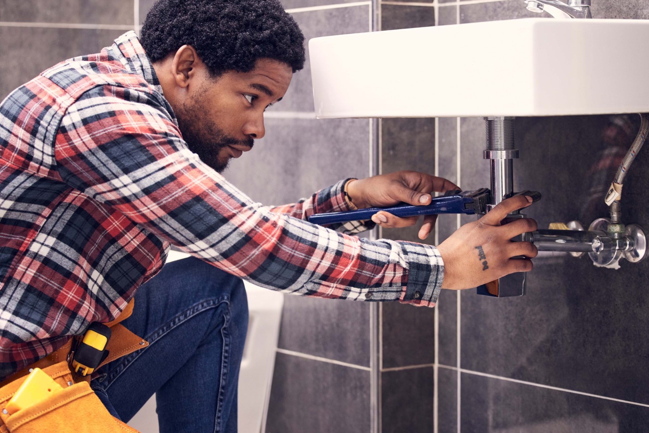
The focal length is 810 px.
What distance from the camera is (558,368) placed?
56.1 inches

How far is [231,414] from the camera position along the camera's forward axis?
1373 mm

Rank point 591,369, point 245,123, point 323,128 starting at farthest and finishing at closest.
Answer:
point 323,128 → point 591,369 → point 245,123

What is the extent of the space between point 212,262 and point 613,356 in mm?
723

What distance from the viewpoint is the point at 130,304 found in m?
1.19

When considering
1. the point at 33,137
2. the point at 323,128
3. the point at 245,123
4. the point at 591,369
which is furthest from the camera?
the point at 323,128

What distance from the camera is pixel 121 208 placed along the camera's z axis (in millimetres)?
978

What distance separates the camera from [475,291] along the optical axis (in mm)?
1542

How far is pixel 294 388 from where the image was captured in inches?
68.4

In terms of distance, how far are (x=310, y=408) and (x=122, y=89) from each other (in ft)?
3.10

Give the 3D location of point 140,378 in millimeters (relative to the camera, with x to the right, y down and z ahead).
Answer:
(-284, 250, 1272)

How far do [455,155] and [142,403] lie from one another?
0.73m

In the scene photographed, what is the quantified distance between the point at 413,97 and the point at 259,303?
30.9 inches

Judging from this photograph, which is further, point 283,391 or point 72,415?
point 283,391

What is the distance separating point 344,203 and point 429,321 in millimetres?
396

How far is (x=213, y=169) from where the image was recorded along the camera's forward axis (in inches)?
40.2

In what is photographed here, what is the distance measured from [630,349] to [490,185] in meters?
0.38

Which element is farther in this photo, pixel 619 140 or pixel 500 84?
pixel 619 140

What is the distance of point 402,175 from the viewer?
1.34 m

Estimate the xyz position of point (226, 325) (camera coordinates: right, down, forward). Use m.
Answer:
(-0.16, 0.18, 1.33)

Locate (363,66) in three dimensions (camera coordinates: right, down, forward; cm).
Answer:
(5, -20, 110)

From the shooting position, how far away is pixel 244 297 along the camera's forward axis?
1.40 meters

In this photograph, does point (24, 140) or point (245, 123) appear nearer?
point (24, 140)
